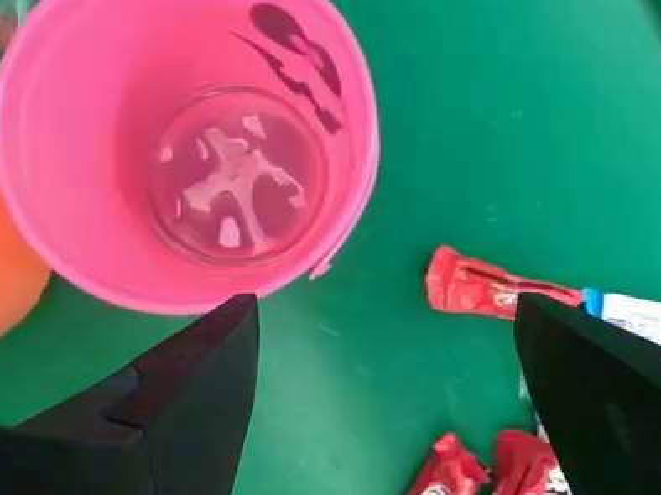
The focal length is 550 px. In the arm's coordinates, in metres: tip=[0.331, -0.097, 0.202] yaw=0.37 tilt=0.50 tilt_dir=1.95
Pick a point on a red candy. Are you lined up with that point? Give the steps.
Red candy: pixel (457, 475)
Where the gripper would land: (363, 304)
Gap right in the image ≈ 0.050 m
Gap up in the image ≈ -0.091 m
Image right, in the arm's axes = (cos(yaw), sin(yaw)) = (cos(0.37), sin(0.37)) = (0.932, 0.362)
Image up, in the arm's axes = (-sin(yaw), cos(yaw)) = (-0.362, 0.932)
Move = gap right × image right + gap up × image up = 0.050 × (0.932, 0.362) + (-0.091) × (-0.362, 0.932) = (0.080, -0.067) m
Goal = tip + move = (0.331, -0.097) + (0.080, -0.067) = (0.411, -0.164) m
Length of the move = √(0.080² + (-0.067)²) = 0.104 m
Lined up (within 0.02 m)? 0.104 ≥ 0.02, so no
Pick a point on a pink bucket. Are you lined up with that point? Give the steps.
Pink bucket: pixel (185, 136)
Where the gripper would land: (363, 304)
Gap right in the image ≈ -0.106 m
Gap up in the image ≈ 0.097 m
Image right, in the arm's axes = (cos(yaw), sin(yaw)) = (cos(0.37), sin(0.37)) = (0.932, 0.362)
Image up, in the arm's axes = (-sin(yaw), cos(yaw)) = (-0.362, 0.932)
Move = gap right × image right + gap up × image up = -0.106 × (0.932, 0.362) + 0.097 × (-0.362, 0.932) = (-0.134, 0.052) m
Goal = tip + move = (0.331, -0.097) + (-0.134, 0.052) = (0.197, -0.045) m
Length of the move = √((-0.134)² + 0.052²) = 0.144 m
Lined up (within 0.02 m)? 0.144 ≥ 0.02, so no
